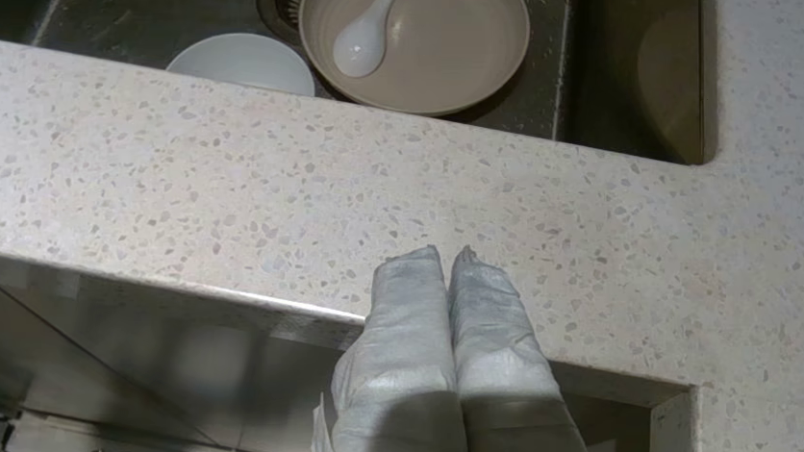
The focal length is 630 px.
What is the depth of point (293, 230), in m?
0.263
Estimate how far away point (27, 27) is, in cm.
57.1
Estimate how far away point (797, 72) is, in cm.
30.8
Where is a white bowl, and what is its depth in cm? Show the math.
Position in the image: (249, 60)
Edge pixels: (187, 48), (309, 69)
Span in the image = sqrt((309 - 187)^2 + (69 - 48)^2) = 124 px
Real span ≈ 10.3 cm
Distance from the camera = focal length * real span / span in the image = 630 * 10.3 / 124 = 52.3 cm
